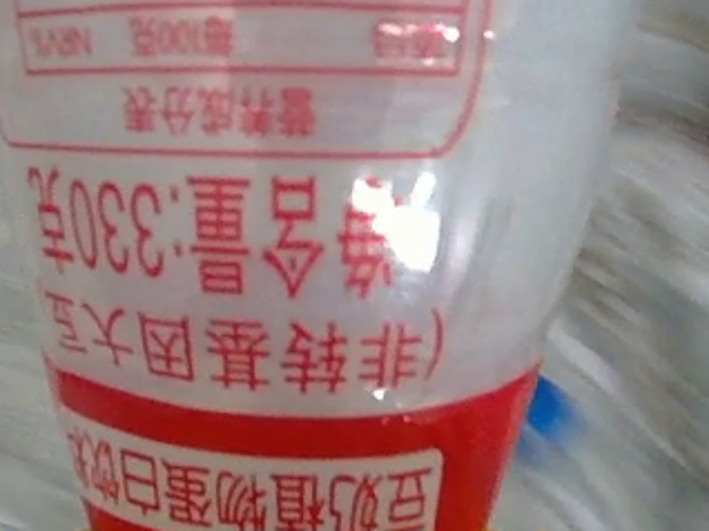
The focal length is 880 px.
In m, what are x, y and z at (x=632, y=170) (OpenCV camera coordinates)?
(0.119, -0.041, 0.392)

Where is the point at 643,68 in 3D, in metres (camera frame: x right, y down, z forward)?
(0.131, -0.091, 0.414)

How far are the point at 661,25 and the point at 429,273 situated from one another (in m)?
0.415

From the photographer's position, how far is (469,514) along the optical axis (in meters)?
0.064

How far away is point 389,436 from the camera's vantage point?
5.6 cm

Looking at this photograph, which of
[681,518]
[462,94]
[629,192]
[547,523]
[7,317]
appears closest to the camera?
[462,94]

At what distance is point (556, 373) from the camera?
0.343 metres

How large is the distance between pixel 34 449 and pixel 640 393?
23.7 cm

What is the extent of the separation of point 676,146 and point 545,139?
381 millimetres

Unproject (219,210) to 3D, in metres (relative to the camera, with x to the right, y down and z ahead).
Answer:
(-0.008, -0.003, 0.051)

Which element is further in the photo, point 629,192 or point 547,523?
point 629,192

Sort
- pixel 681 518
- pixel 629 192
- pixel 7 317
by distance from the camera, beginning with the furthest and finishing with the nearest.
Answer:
pixel 629 192 → pixel 681 518 → pixel 7 317

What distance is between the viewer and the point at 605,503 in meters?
0.339

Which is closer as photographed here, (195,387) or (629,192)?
(195,387)

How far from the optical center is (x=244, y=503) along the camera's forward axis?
57mm

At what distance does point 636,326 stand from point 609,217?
0.047 meters

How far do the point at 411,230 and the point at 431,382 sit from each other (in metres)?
0.010

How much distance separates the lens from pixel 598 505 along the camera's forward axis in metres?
0.337

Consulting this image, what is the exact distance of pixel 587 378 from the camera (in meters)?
0.350

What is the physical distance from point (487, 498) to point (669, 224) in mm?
356

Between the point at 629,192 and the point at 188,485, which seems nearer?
the point at 188,485

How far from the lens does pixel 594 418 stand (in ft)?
1.139

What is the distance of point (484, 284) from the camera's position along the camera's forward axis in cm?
5.7
